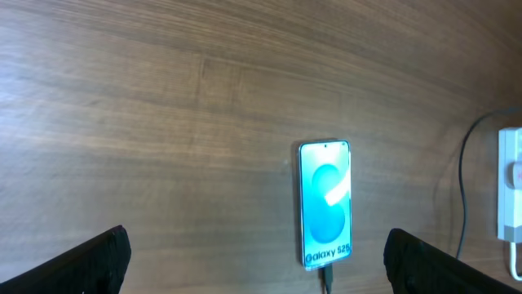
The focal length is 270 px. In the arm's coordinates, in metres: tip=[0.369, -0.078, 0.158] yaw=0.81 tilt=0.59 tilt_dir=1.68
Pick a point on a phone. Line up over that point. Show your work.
Phone: pixel (325, 155)
Going straight down, the gripper lands at: (188, 179)
Gap right in the picture ≈ 0.153 m
Gap up in the picture ≈ 0.022 m
Picture right, in the arm's axes = (cos(yaw), sin(yaw)) = (cos(0.81), sin(0.81)) = (0.689, 0.724)
Picture up, in the arm's axes = (-sin(yaw), cos(yaw)) = (-0.724, 0.689)
Move = gap right × picture right + gap up × picture up = 0.153 × (0.689, 0.724) + 0.022 × (-0.724, 0.689) = (0.089, 0.126) m
Goal = tip + move = (0.369, -0.078) + (0.089, 0.126) = (0.458, 0.048) m
Length of the move = √(0.089² + 0.126²) = 0.154 m
Lined up to begin with (within 0.02 m)? 0.154 ≥ 0.02, so no
